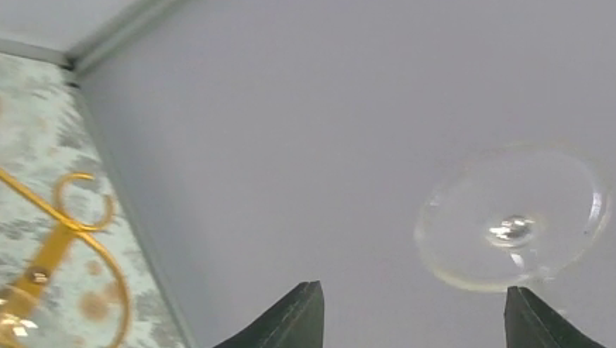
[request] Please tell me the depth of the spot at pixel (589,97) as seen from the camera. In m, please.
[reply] 0.682 m
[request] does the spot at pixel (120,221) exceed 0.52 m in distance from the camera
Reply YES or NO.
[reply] YES
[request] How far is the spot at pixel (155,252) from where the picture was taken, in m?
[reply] 0.917 m
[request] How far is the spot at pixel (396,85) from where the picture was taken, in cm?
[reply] 79.9 cm
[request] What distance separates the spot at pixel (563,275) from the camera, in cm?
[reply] 68.8 cm
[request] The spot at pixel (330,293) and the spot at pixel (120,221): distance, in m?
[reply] 0.303 m
